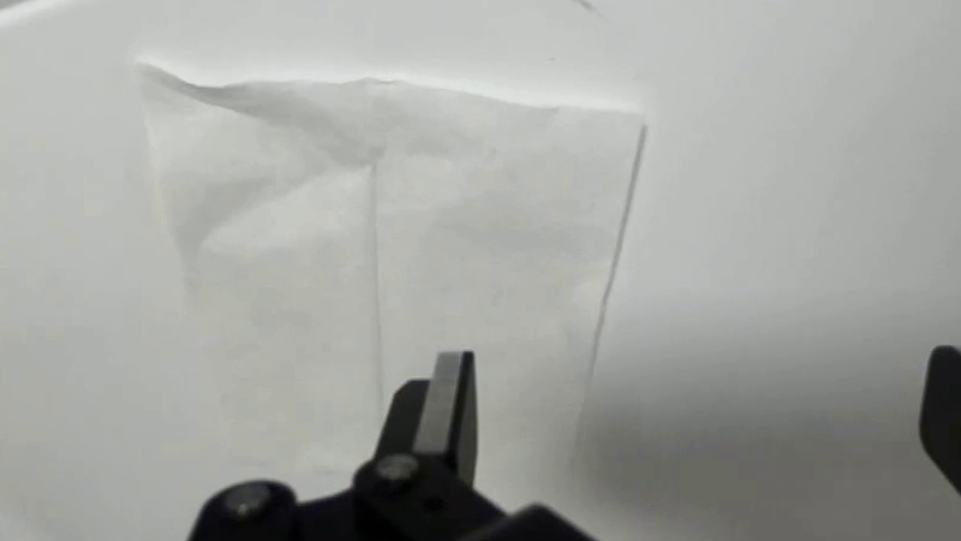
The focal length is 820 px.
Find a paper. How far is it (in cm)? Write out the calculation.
Pixel: (393, 213)
Edges: (184, 278), (603, 302)
Size in pixels = sqrt((603 - 184)^2 + (302 - 278)^2) = 420 px
Real size: about 15.3 cm
Distance = focal length * real size / size in pixels = 820 * 15.3 / 420 = 29.9 cm
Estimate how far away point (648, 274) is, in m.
0.295
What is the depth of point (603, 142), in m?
0.261
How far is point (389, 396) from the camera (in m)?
0.335
